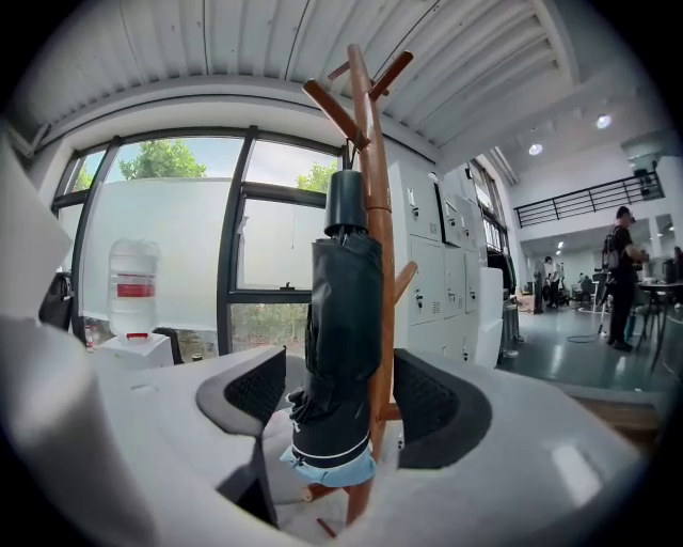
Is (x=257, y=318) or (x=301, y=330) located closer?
(x=257, y=318)

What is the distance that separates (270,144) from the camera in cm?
121.6

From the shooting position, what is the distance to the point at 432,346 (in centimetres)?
75.6

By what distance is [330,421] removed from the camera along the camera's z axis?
0.081m

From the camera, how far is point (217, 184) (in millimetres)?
1029

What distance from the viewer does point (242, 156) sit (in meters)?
1.052

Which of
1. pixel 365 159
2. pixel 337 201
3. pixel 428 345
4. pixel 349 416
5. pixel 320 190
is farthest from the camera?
pixel 320 190

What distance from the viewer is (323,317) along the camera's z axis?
0.095 m

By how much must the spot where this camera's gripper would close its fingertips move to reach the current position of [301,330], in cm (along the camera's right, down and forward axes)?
(-28.5, 42.5, 112.3)

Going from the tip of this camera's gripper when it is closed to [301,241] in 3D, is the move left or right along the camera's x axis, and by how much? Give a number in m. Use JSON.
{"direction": "left", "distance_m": 0.283}

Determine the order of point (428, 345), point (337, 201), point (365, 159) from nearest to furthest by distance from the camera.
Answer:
point (337, 201)
point (365, 159)
point (428, 345)

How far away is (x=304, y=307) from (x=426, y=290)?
0.888m

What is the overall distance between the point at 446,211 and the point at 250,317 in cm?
151.9

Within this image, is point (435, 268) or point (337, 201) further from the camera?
point (435, 268)

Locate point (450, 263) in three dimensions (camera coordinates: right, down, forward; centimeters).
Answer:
(68.0, -4.5, 85.7)

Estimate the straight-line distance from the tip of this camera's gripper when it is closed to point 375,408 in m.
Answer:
0.085

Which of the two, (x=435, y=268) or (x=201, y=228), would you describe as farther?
(x=201, y=228)

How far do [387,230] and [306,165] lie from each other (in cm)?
156.5

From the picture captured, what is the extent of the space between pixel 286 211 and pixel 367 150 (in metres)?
1.205

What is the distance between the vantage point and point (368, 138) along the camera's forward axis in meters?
0.144

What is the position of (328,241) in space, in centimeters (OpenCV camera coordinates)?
(-0.7, -1.9, 10.5)

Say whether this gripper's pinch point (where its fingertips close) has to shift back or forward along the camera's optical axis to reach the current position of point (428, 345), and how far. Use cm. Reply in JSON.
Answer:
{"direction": "forward", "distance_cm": 63.5}

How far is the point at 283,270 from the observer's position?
119.3cm

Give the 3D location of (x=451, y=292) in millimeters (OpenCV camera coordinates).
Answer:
(680, 127, 844)

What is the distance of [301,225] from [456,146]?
2.044 meters

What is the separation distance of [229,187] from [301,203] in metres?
0.580

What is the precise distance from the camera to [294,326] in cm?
120.8
